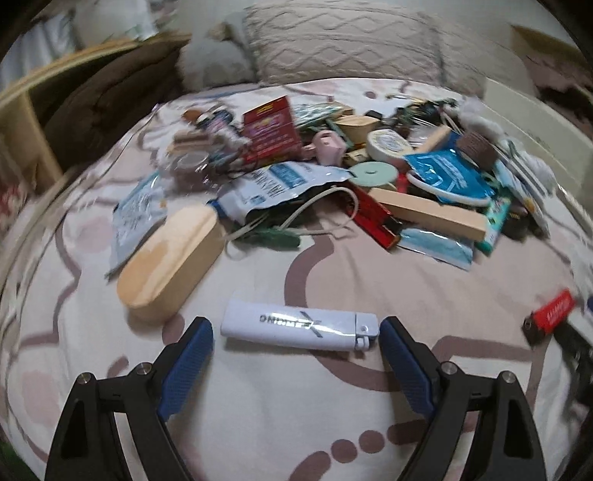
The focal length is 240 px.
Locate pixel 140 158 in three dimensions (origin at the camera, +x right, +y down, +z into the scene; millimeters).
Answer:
(-226, -123, 273)

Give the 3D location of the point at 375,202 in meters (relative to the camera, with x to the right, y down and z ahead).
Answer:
(0.056, -0.027, 0.160)

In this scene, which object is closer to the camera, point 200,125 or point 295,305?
point 295,305

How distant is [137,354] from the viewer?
97 millimetres

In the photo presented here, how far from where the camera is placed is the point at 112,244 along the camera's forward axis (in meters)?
0.153

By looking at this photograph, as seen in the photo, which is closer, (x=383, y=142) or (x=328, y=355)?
(x=328, y=355)

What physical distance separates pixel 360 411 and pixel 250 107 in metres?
0.469

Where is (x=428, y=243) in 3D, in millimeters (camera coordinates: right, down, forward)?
(92, 1, 145)

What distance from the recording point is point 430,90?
387 millimetres

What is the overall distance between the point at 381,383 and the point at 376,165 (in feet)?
0.590

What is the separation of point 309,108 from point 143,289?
27.9 cm

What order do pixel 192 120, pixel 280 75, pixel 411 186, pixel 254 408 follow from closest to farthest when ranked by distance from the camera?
1. pixel 254 408
2. pixel 411 186
3. pixel 192 120
4. pixel 280 75

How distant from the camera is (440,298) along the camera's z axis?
0.116 m

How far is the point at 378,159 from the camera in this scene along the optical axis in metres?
0.211

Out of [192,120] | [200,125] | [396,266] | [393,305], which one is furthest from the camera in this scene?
[192,120]

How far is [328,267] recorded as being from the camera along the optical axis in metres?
0.137

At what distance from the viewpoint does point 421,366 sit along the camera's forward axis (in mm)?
67

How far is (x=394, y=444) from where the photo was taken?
6.7cm

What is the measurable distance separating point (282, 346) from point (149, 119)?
45.2 centimetres

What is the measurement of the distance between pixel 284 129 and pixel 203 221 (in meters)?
0.118

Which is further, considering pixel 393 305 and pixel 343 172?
pixel 343 172

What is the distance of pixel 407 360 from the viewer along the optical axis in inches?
2.95

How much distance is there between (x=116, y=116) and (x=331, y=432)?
66.7cm
